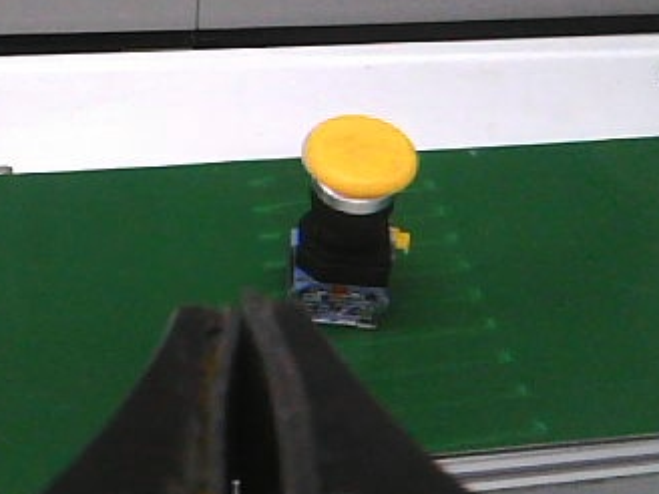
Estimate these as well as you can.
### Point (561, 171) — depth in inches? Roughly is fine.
Relative to the camera, point (561, 171) sits at a depth of 17 inches.

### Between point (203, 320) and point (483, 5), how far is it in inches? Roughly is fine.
The 3D distance between point (483, 5) and point (203, 320) comes to 21 inches.

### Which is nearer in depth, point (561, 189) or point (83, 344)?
Of point (83, 344) and point (561, 189), the one nearer the lens is point (83, 344).

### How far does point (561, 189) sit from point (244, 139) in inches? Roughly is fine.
The distance separating point (244, 139) and point (561, 189) is roughly 7 inches.

